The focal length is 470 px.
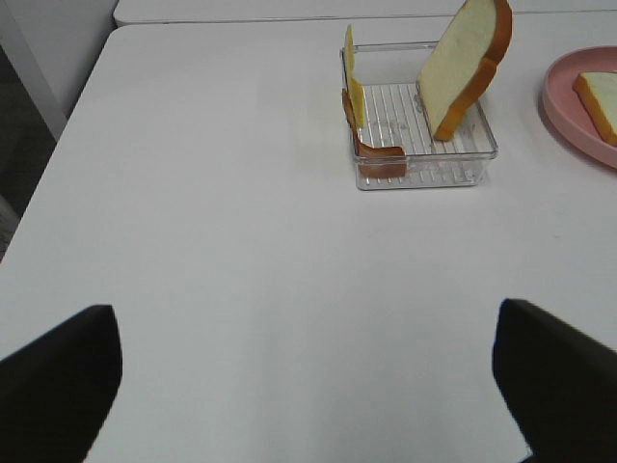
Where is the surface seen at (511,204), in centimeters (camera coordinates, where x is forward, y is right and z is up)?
(46.3, 19.8, 0.5)

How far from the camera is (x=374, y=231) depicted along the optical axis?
446 mm

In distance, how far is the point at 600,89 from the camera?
532 mm

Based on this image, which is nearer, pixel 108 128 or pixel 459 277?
pixel 459 277

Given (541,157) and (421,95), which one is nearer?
(541,157)

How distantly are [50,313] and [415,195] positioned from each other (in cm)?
34.4

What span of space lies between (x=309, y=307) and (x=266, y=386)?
0.073m

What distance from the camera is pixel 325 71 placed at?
611 millimetres

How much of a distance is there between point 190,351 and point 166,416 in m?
0.049

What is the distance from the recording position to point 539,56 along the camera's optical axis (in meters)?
0.620

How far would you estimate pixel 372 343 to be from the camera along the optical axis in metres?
0.374

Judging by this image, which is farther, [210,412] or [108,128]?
[108,128]

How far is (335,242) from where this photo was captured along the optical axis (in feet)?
1.439

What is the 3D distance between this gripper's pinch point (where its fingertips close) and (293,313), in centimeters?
27.7

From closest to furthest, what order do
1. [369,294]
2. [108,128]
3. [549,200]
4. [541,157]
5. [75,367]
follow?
1. [75,367]
2. [369,294]
3. [549,200]
4. [541,157]
5. [108,128]

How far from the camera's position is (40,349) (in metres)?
0.092

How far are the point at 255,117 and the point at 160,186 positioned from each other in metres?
0.141

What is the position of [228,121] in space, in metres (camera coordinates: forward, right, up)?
(0.554, -0.090, 0.104)

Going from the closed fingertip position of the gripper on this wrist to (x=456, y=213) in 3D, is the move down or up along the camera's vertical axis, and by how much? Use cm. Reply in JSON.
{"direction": "up", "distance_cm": 2.8}

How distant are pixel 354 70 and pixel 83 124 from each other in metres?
0.326

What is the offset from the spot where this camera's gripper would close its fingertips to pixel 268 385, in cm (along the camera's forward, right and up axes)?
(23.4, -2.8, -9.8)

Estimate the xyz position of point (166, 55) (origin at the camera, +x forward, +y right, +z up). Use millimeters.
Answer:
(645, -189, 208)

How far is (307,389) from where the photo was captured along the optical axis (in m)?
0.352

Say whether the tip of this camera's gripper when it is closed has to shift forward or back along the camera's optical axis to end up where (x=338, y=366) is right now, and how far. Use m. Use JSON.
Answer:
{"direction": "forward", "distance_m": 0.242}

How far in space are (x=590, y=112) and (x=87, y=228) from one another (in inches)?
21.32

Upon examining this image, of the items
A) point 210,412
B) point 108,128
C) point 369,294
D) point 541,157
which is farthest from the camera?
point 108,128

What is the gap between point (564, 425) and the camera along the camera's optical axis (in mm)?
94
